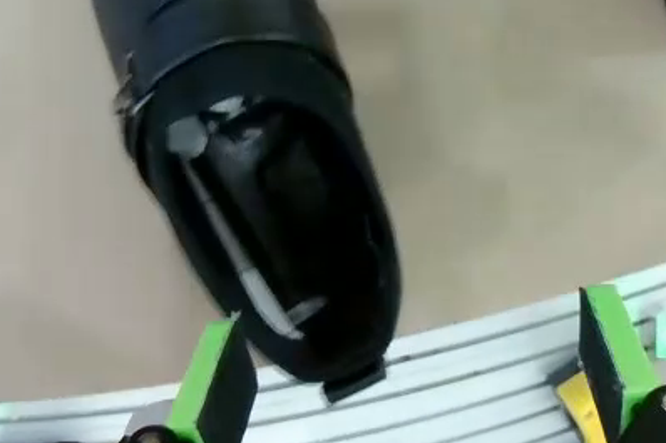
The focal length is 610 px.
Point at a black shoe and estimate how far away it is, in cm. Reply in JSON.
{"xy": [235, 99], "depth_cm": 16.6}
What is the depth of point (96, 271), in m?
0.256
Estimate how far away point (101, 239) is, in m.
0.255
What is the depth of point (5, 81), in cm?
23.3
